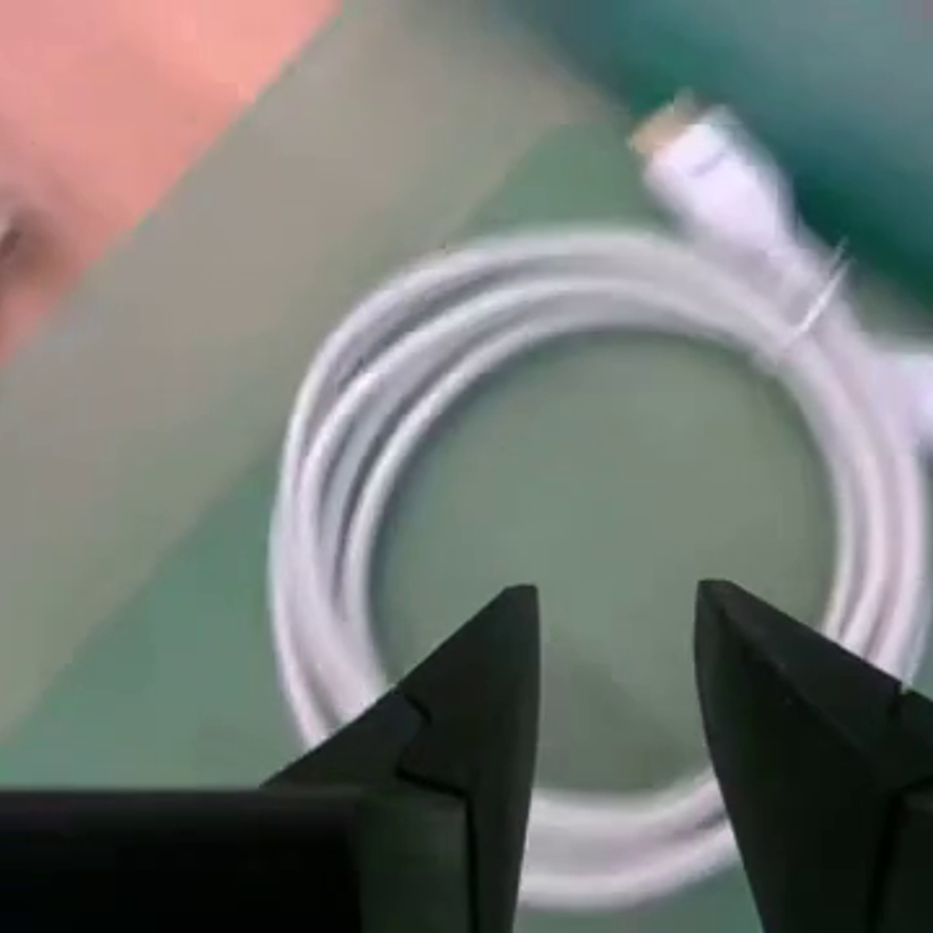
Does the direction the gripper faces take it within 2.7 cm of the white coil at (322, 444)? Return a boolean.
false

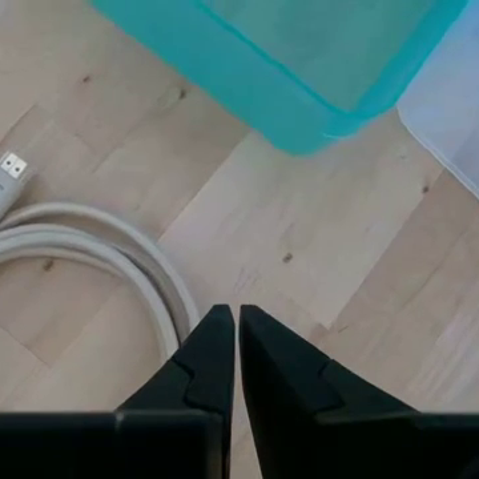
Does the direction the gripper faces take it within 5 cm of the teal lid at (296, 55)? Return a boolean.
false

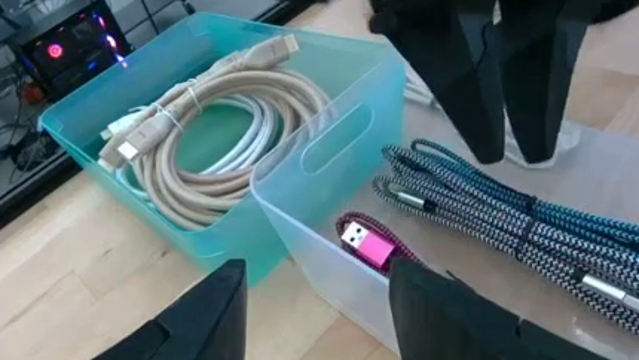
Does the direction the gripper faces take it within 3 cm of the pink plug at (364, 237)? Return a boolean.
false

